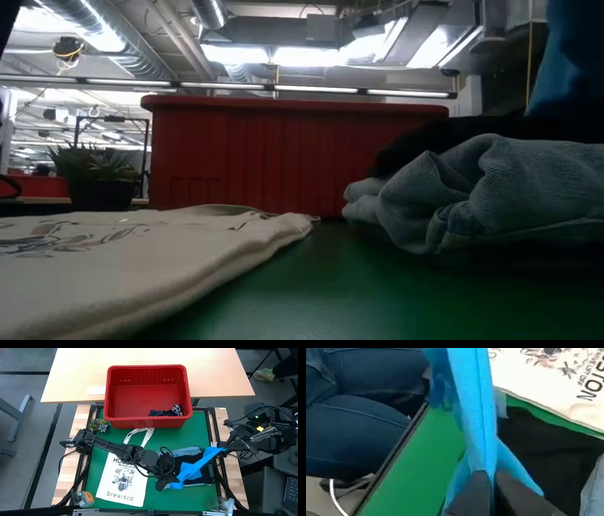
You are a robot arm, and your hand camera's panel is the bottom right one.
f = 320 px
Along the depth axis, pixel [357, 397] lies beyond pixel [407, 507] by 0.164 metres.
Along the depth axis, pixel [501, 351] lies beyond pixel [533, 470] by 0.258 metres.
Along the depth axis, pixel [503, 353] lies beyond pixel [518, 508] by 0.617 metres.
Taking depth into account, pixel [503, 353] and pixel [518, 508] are 0.651 metres apart.
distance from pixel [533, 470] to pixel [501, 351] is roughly 0.346 metres
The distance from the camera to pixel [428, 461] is 0.573 metres.
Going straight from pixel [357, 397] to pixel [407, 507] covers 0.292 metres.
